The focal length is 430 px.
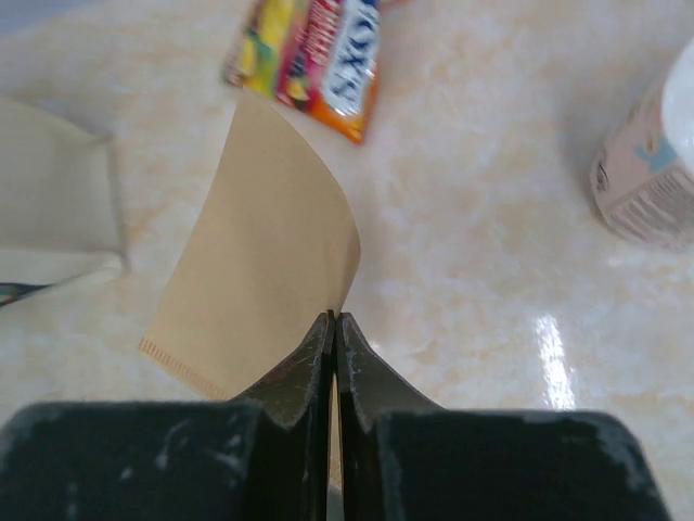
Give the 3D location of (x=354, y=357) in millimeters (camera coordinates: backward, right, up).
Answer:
(-101, 2, -22)

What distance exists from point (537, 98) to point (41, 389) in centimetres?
51.5

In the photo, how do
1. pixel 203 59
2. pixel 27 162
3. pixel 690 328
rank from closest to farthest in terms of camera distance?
1. pixel 690 328
2. pixel 27 162
3. pixel 203 59

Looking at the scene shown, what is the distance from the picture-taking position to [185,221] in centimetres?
38.7

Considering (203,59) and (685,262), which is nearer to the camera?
(685,262)

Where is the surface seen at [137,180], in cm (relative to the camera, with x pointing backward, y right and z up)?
(-40.6, -20.1, 8.0)

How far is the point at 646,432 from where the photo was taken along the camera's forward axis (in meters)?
0.28

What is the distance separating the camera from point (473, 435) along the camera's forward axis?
1.27 inches

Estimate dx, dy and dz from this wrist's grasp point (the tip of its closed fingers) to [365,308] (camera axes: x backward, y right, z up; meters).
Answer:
(-0.189, 0.019, -0.015)

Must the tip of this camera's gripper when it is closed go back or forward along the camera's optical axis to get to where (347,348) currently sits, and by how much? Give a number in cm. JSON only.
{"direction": "back", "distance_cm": 4.2}

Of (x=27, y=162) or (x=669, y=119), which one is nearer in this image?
(x=669, y=119)

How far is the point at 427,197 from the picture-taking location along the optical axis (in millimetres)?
335

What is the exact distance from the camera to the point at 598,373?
0.963ft

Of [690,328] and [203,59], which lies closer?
[690,328]

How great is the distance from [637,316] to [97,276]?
0.45 metres

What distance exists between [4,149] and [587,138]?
0.44 m

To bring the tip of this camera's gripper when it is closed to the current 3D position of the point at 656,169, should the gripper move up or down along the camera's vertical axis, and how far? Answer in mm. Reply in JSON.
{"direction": "up", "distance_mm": 69}

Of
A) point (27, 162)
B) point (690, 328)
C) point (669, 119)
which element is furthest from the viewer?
point (27, 162)

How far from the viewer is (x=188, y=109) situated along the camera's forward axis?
1.312 ft

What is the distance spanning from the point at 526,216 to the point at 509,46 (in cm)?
13.8

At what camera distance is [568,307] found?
30.2 centimetres

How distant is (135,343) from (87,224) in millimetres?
115

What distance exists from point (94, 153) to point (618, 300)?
466mm

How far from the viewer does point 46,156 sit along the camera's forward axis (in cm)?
35.8

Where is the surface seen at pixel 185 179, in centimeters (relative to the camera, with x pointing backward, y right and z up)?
(-39.2, -14.9, 7.8)

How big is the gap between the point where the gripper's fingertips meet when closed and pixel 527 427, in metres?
0.12

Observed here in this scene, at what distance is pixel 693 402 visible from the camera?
278mm
